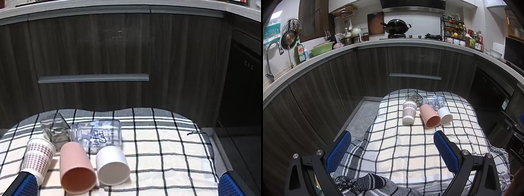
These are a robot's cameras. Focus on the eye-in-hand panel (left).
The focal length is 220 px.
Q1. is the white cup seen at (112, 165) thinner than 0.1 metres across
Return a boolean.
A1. True

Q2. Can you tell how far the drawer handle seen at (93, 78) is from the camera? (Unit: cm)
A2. Estimated at 109.1 centimetres.

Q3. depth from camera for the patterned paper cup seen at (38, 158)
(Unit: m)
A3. Its depth is about 0.433 metres.

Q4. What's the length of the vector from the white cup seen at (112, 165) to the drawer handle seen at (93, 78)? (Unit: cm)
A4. I'd say 73.9 centimetres.

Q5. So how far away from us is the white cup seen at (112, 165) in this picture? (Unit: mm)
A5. Its depth is about 418 millimetres.

